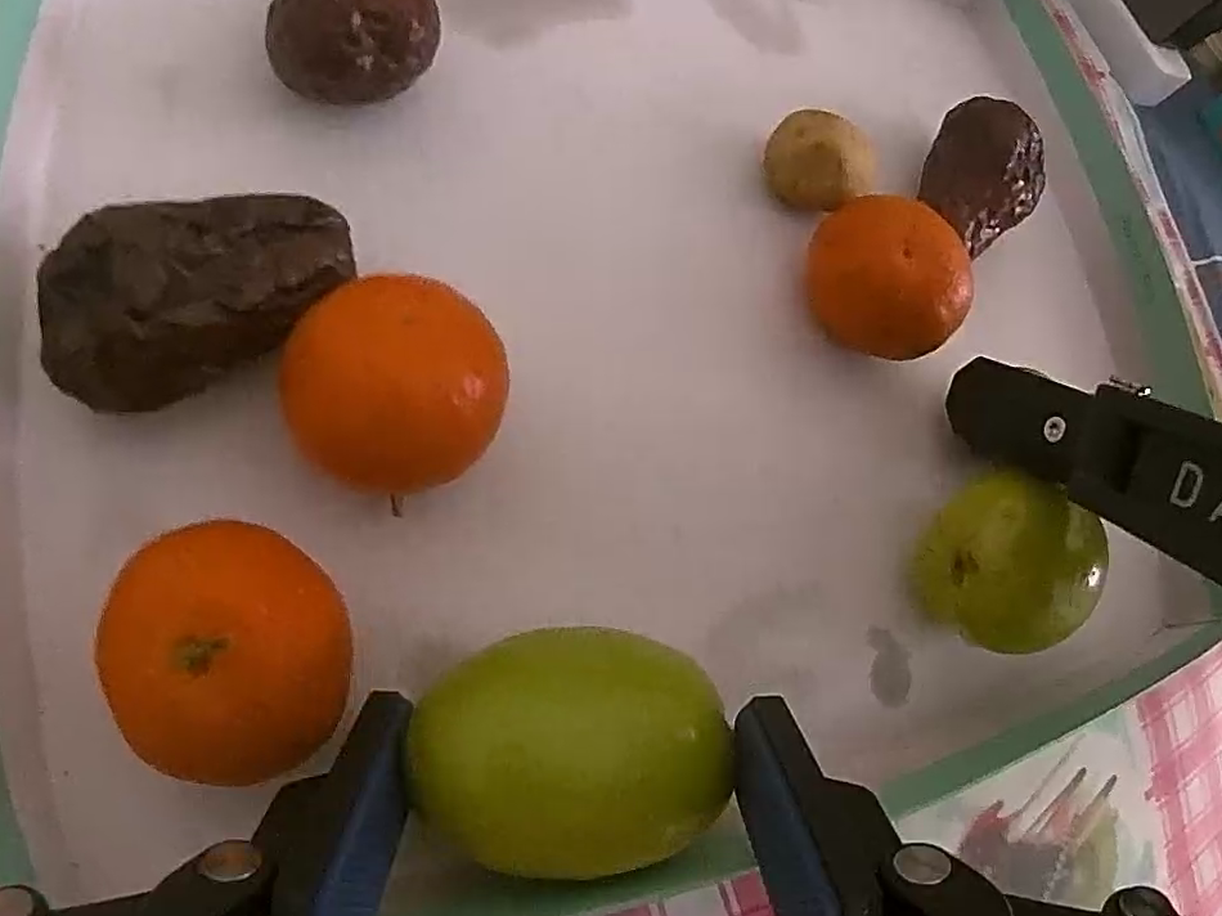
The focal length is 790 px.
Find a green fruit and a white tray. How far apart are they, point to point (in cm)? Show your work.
Green fruit: at (564, 755), depth ≈ 10.0 cm
White tray: at (714, 483), depth ≈ 15.2 cm
Difference across the image ≈ 4.7 cm
Depth difference = 15.2 - 10.0 = 5.2 cm
Total distance = sqrt(difference across the image^2 + depth difference^2) = sqrt(4.7^2 + 5.2^2) = 7.0 cm
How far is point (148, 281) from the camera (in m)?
0.100
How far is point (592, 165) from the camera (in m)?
0.159
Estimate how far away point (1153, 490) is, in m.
0.098
